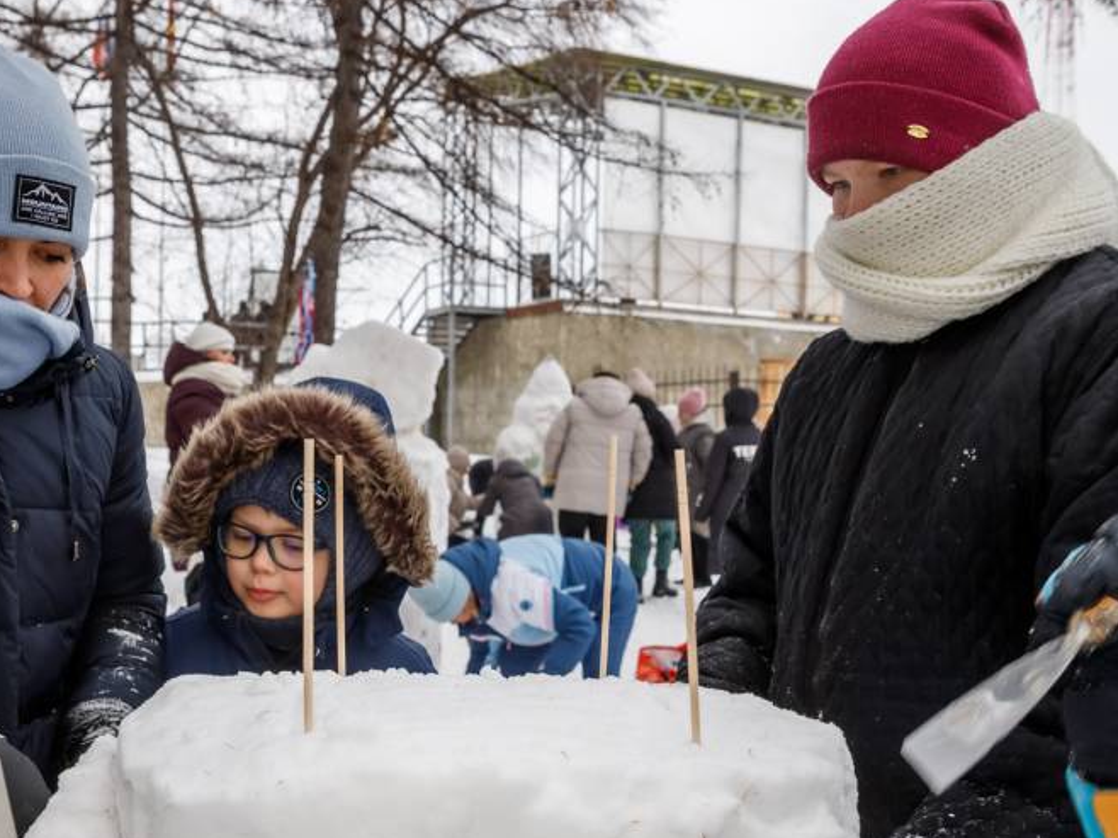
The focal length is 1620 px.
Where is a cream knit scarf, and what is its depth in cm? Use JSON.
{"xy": [972, 232], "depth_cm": 150.0}
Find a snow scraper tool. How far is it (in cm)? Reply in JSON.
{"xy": [1023, 684], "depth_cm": 105.7}
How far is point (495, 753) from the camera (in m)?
0.99
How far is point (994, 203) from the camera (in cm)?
149.2
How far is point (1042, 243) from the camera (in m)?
1.46
